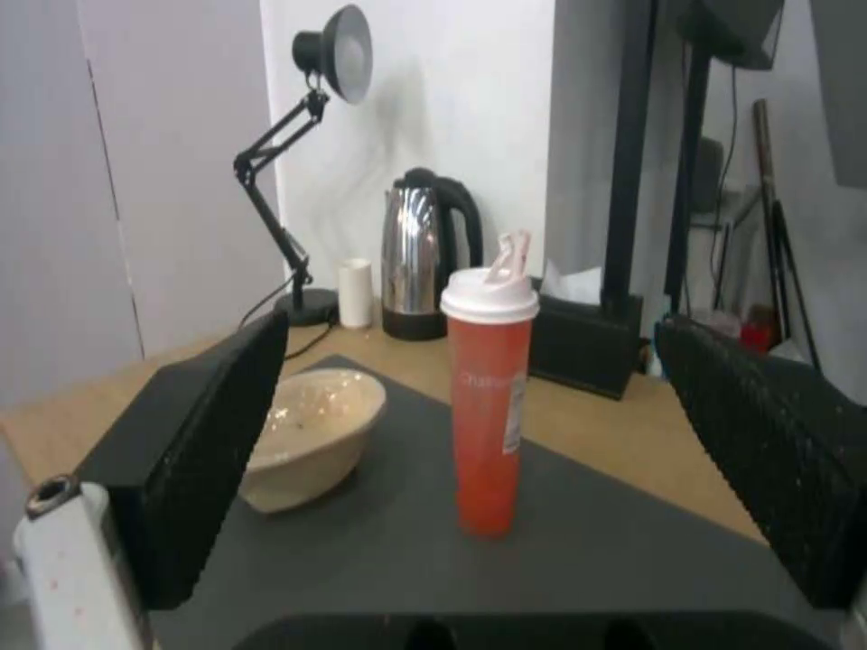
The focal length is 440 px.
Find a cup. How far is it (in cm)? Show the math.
Position in the image: (353, 273)
Opposite edges: (338, 293), (372, 293)
Span in pixels = 372 − 338 = 34 px
True span ≈ 6.8 cm
Depth = focal length × true span ÷ span in pixels = 440 × 6.8 ÷ 34 = 88.0 cm
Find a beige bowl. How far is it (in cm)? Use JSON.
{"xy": [323, 413], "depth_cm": 55.1}
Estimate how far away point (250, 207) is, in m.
1.252
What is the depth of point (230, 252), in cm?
125.1
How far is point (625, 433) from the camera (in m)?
0.587
